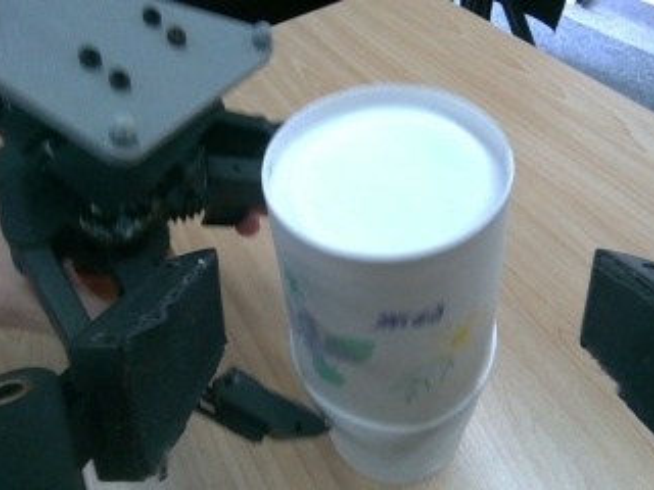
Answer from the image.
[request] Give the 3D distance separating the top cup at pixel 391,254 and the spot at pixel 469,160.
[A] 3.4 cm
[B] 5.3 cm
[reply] [A] 3.4 cm
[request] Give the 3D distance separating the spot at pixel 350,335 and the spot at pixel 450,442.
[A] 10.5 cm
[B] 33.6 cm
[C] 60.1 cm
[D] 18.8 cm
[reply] [A] 10.5 cm
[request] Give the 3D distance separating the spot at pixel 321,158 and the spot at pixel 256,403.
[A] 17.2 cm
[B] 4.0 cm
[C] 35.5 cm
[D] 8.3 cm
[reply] [D] 8.3 cm
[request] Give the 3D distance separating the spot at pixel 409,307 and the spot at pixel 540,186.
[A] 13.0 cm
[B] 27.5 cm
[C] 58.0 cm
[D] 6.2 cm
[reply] [B] 27.5 cm
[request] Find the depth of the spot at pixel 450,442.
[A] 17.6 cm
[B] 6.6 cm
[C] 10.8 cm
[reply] [A] 17.6 cm
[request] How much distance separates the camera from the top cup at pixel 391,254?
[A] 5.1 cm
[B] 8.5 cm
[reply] [B] 8.5 cm
